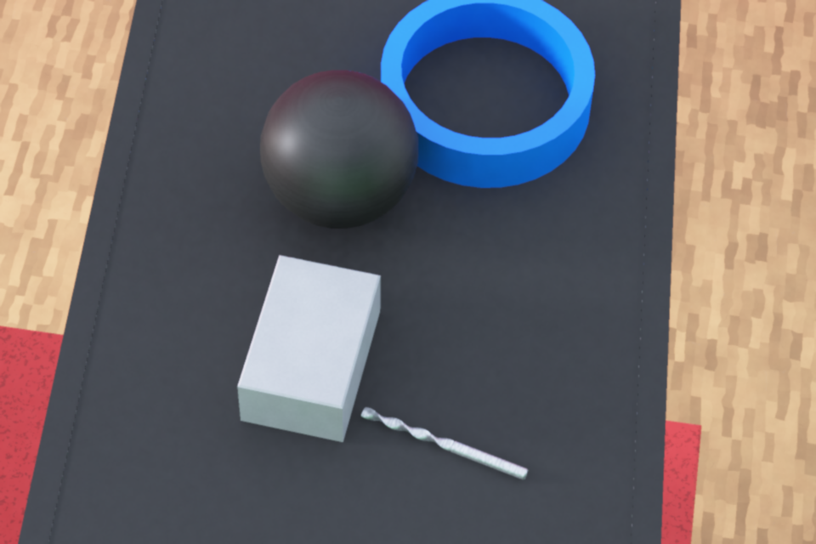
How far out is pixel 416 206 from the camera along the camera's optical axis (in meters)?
0.942

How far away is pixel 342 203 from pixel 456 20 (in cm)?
13.2

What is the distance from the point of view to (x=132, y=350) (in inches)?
35.39

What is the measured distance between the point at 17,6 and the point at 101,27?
122 mm

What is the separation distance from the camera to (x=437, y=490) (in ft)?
2.839

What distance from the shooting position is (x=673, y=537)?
1.509 m

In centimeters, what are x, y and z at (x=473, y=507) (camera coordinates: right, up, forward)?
(2.6, -9.3, 86.2)

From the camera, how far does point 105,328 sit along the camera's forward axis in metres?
0.905

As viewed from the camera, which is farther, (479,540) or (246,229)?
(246,229)

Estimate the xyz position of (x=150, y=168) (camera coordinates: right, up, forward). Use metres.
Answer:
(-0.112, 0.045, 0.950)

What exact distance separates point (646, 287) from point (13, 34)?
6.959 ft

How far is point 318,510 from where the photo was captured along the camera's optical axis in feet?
2.821

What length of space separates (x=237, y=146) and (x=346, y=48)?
7.3cm

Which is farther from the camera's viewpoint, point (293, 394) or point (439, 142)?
point (439, 142)

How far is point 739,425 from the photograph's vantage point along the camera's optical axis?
2606 mm

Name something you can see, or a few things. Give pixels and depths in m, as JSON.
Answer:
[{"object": "ball", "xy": [339, 149], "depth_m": 0.883}]

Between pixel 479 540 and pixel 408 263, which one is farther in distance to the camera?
pixel 408 263

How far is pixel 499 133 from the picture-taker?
0.964 meters
